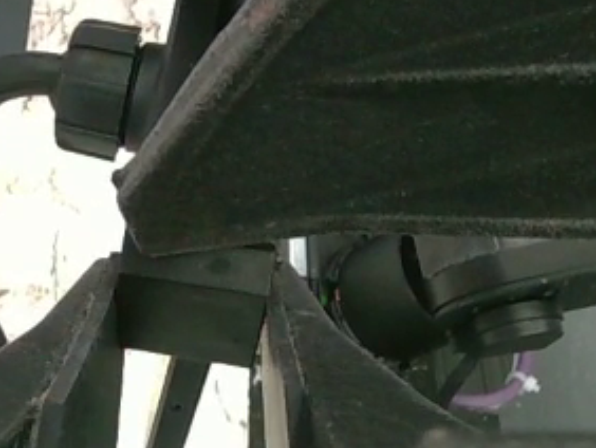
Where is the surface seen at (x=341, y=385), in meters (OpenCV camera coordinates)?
(0.005, 0.017, 0.091)

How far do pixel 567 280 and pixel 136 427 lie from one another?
0.243 metres

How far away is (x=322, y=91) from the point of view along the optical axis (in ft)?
0.321

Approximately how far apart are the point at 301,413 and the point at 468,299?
0.250 meters

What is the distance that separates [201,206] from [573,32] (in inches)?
1.99

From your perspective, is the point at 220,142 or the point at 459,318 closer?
the point at 220,142

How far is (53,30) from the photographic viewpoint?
0.400 meters

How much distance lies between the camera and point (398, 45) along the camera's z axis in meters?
0.094

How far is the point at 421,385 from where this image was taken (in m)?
0.435

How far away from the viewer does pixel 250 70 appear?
9.4 centimetres

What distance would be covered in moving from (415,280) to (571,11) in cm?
28.9

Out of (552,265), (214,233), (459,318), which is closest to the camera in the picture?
(214,233)

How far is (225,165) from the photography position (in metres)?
0.106

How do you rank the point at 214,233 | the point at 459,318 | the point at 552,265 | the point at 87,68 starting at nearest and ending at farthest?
1. the point at 214,233
2. the point at 87,68
3. the point at 552,265
4. the point at 459,318

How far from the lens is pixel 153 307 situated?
129 millimetres

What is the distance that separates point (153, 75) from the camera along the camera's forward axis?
0.156 metres

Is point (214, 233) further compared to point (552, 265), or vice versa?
point (552, 265)

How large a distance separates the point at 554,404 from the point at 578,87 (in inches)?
16.39

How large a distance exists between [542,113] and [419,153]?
0.015 meters

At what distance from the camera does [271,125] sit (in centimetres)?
10.1

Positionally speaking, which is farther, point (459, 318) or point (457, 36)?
point (459, 318)

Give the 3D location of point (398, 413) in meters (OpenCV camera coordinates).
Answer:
(0.010, 0.018, 0.084)

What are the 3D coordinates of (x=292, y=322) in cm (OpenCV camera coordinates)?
(-0.1, 1.3, 11.2)
